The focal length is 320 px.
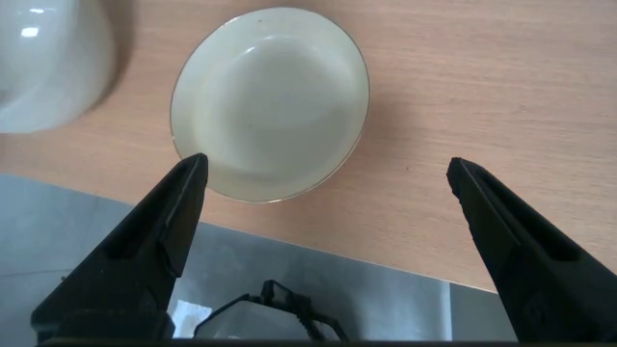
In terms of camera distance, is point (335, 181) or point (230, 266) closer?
point (335, 181)

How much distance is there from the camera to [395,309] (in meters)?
0.89

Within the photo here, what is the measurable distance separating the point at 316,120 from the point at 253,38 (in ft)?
0.28

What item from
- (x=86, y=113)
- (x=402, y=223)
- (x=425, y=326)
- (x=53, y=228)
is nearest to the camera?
(x=402, y=223)

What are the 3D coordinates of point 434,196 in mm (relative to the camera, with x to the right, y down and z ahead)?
(80, 14, 200)

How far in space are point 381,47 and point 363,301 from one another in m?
0.83

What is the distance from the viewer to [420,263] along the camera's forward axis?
19.2cm

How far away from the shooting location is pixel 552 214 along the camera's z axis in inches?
7.33

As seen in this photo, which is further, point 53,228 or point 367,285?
point 367,285

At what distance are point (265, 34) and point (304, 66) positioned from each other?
0.135ft

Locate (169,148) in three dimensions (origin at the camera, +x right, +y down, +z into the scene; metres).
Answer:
(-0.105, -0.019, 0.240)

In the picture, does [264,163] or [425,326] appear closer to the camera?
[264,163]

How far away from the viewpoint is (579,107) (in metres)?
0.20

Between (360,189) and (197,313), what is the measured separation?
39.40 inches

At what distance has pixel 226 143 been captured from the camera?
0.764 ft

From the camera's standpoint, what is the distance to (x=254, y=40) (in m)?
0.25

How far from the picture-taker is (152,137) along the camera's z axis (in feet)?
0.80

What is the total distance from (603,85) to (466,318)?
0.57 m

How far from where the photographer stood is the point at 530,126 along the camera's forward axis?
20.1 cm

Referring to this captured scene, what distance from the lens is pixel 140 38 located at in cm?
27.3

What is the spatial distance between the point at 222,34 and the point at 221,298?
0.95 meters

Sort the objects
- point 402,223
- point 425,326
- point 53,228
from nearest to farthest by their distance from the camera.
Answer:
1. point 402,223
2. point 53,228
3. point 425,326

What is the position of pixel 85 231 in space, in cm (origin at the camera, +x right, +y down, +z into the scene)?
(-49.8, 12.9, 70.6)
